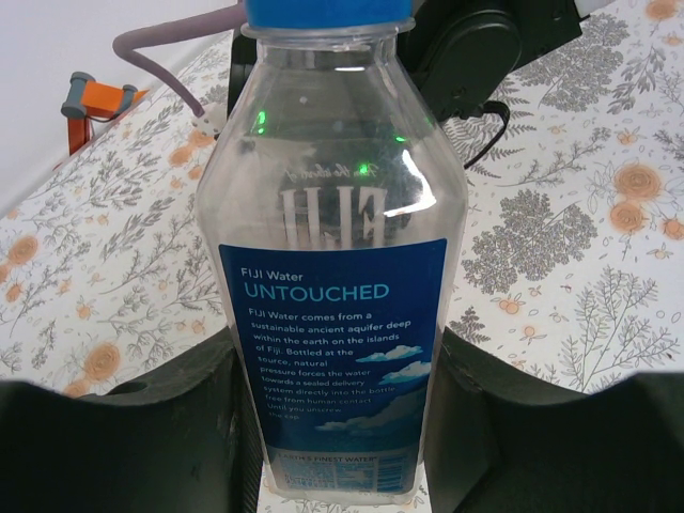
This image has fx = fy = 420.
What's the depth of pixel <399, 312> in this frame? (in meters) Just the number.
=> 0.079
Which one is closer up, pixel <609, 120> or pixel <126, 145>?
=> pixel <609, 120>
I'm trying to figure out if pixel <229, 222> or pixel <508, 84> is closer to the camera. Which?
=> pixel <229, 222>
